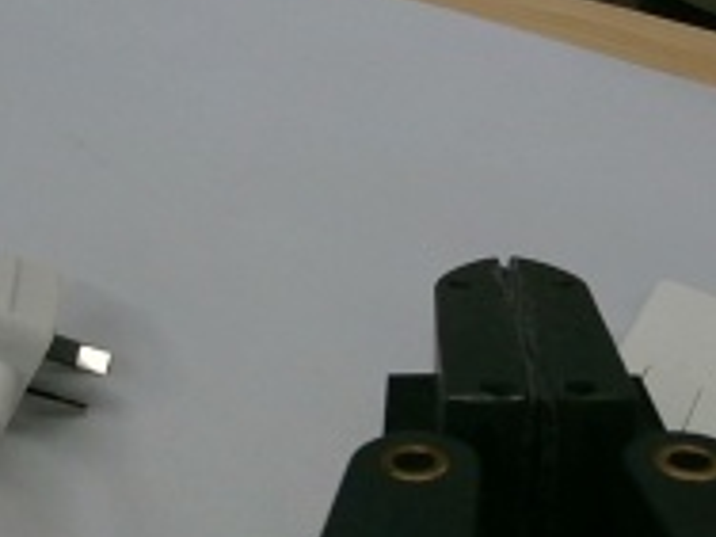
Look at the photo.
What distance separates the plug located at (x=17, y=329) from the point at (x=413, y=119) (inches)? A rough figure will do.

Around 7 in.

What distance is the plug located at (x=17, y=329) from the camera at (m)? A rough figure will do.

0.20 m or so.

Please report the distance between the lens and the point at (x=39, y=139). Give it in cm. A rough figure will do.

32 cm, roughly.

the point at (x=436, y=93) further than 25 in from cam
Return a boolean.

False

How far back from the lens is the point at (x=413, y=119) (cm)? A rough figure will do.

32 cm or so.

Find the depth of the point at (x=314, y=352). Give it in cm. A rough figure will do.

It's roughly 24 cm from the lens.

